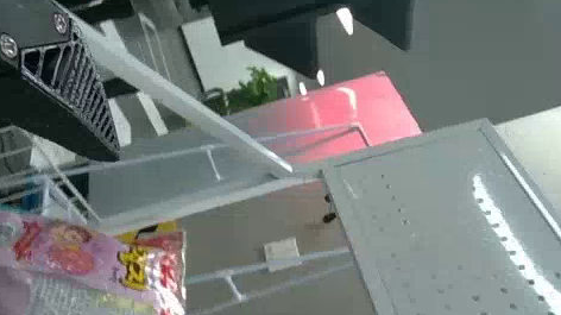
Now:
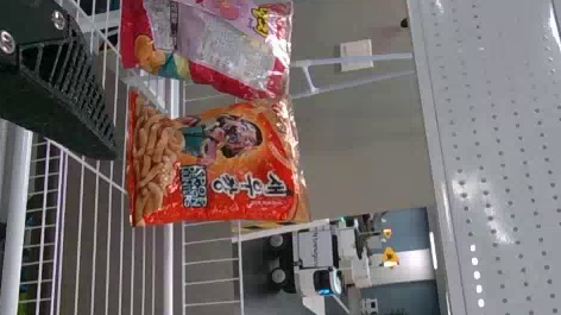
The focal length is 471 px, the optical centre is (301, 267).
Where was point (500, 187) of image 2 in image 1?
out of view
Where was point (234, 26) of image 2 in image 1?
[87, 284]
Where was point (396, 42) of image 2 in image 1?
[324, 236]
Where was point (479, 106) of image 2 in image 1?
out of view
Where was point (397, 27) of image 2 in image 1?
[319, 224]
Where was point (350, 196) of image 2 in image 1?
out of view
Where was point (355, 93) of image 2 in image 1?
[287, 293]
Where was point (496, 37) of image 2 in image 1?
[474, 251]
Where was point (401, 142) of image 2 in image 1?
out of view
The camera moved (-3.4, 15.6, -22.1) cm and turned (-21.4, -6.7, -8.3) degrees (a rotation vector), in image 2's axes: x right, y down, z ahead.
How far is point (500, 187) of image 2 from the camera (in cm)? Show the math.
Match in image 1: out of view, so can't triangulate
Depth by eye ~ 54.7 cm
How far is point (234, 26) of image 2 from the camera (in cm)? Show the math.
Match in image 1: (87, 284)
Lens distortion: small
Without the rotation = (87, 284) rotated by (21.4, 6.7, 8.3) degrees = (151, 77)
Parallax in x = 151 - 234 = -83 px
Pixels from centre = 151 - 301 = -150 px
Depth = (focal length * move right - pixels from centre * move ahead) / parallax = (471 * (-3.4) - (-150) * (-22.1)) / (-83) = (-1601.4 - 3315) / (-83) = -4916.4 / (-83) = 59.2 cm
